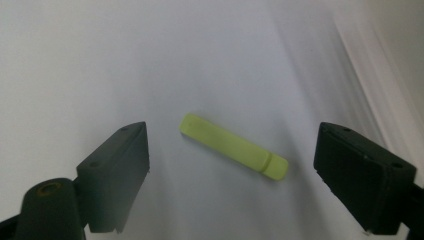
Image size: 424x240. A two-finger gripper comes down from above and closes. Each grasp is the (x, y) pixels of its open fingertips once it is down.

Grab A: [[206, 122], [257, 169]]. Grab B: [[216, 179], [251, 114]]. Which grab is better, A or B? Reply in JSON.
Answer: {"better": "B", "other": "too_narrow"}

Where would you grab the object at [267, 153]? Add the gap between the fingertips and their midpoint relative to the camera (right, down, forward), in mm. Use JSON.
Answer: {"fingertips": [[219, 172], [244, 119]], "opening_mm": 36, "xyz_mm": [13, 16, 135]}

